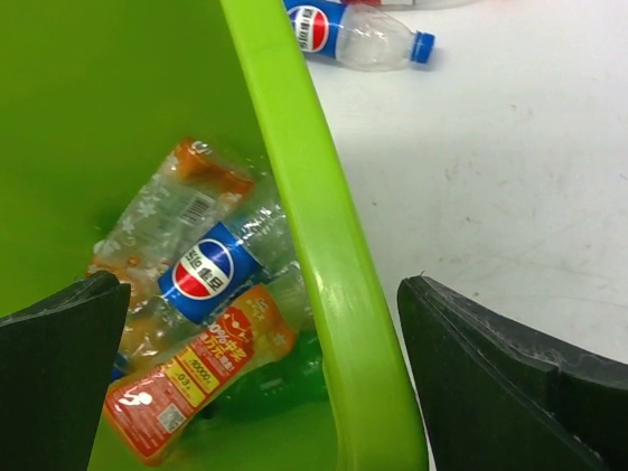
To be horizontally centred in the photo, the bin seen at x=10, y=73 would need to move right.
Of the Pepsi bottle seen at x=244, y=248 and the blue-labelled bottle seen at x=350, y=34, the object with the smaller distance to the gripper's fingertips is the Pepsi bottle.
Relative to the bin seen at x=10, y=73, the blue-labelled bottle seen at x=350, y=34 in camera depth is farther.
For the Pepsi bottle seen at x=244, y=248 versus the bin seen at x=10, y=73 in the camera frame, the vertical direction is down.
